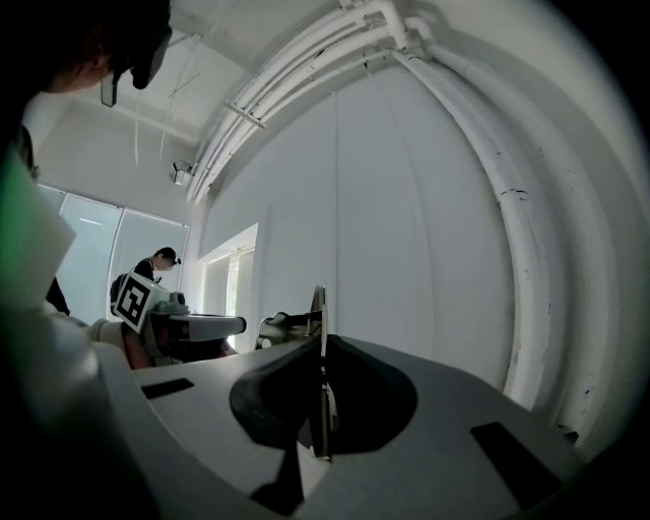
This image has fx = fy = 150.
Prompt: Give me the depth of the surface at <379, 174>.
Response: 50.2 centimetres

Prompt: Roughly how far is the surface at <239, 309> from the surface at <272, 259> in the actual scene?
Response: 84.9 centimetres

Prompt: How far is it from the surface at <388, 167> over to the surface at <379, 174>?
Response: 4.3 centimetres

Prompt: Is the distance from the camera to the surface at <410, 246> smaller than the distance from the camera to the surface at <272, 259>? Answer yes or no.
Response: yes

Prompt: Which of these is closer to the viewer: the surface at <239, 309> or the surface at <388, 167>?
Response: the surface at <388, 167>

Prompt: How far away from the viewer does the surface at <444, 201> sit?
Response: 36.2 centimetres

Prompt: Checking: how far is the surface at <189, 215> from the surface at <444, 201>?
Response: 349.8 centimetres

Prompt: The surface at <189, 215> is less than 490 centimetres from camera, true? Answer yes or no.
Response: yes

